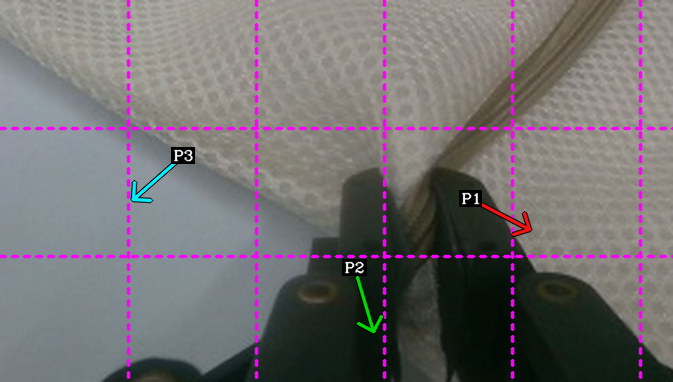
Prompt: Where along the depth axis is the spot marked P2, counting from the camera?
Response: 78 millimetres

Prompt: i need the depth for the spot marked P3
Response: 138 millimetres

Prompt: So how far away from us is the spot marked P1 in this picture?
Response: 110 millimetres

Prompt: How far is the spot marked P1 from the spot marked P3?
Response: 101 millimetres

